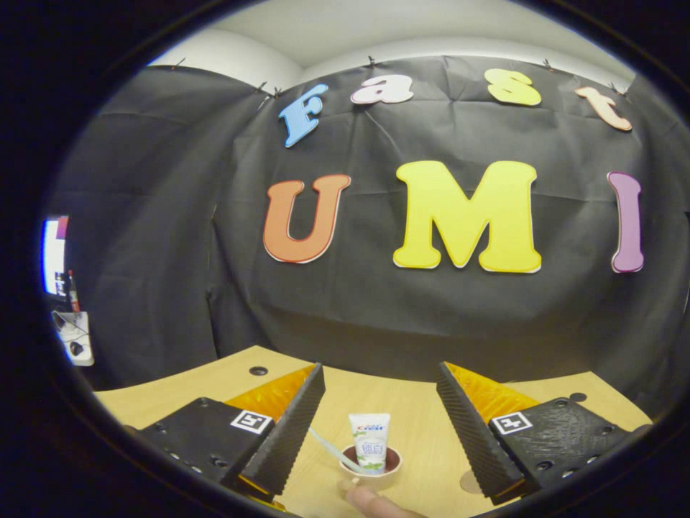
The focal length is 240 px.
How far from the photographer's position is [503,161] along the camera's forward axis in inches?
17.51

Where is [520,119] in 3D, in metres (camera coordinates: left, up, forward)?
(-0.498, 0.499, 0.418)

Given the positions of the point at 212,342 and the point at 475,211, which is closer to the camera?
the point at 475,211

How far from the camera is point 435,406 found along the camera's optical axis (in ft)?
1.313

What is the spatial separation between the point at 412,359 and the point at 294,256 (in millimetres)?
477

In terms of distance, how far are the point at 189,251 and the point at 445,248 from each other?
3.131ft

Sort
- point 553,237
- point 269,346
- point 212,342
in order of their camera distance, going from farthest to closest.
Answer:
point 212,342, point 269,346, point 553,237

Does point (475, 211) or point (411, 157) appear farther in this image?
point (411, 157)

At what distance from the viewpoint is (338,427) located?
0.345 metres

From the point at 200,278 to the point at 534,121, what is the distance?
138.3 centimetres

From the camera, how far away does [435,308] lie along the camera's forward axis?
50.7 centimetres

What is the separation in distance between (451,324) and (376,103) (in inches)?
33.99

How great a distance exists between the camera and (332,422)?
36.2cm

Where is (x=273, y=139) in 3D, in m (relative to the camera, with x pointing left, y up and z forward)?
(0.349, 0.604, 0.882)

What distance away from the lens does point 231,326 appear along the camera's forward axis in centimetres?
83.0

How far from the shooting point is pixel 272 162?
852 mm

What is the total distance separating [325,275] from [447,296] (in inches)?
13.11

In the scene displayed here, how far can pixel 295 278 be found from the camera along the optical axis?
0.691m

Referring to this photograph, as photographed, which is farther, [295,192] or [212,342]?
[212,342]

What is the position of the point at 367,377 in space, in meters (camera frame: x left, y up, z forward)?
(-0.051, -0.377, 0.569)

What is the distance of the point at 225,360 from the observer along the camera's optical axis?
617 mm

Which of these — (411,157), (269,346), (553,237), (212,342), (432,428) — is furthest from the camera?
(212,342)

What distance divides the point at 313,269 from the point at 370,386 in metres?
0.404
